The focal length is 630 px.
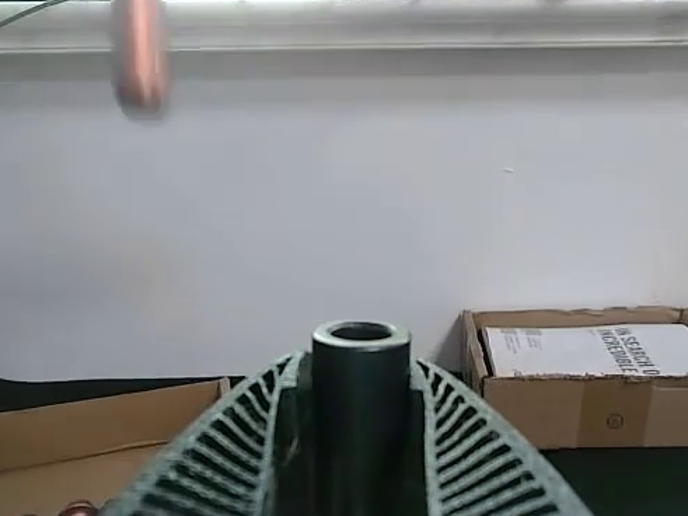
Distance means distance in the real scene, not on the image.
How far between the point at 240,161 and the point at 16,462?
232 millimetres

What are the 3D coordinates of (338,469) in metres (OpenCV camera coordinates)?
(-0.001, 0.041, 0.122)

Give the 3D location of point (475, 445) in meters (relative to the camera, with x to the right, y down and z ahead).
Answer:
(0.021, 0.030, 0.103)

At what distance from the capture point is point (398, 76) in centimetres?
42.4

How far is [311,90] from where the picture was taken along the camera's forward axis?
0.43 m

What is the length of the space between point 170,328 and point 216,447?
401 mm

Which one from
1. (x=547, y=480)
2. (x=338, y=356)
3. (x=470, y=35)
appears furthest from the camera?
(x=470, y=35)

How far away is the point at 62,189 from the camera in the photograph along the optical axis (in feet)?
1.49

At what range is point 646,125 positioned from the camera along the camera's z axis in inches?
17.02

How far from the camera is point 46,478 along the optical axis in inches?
14.96

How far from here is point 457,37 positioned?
14.91 inches

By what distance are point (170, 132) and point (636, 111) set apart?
1.044 feet

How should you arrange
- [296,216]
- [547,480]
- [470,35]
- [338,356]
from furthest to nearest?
[296,216] > [470,35] > [338,356] > [547,480]

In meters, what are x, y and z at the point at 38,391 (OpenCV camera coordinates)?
(-0.228, 0.100, 0.488)

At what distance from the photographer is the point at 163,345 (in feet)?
1.61

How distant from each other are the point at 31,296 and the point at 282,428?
0.43 m

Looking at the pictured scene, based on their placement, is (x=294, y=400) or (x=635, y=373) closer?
(x=294, y=400)

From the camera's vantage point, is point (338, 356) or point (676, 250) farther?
point (676, 250)

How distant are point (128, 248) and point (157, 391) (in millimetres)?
119

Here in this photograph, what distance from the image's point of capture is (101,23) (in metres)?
0.38

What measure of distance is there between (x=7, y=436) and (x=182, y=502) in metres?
0.35

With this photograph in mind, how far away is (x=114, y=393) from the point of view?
1.602ft
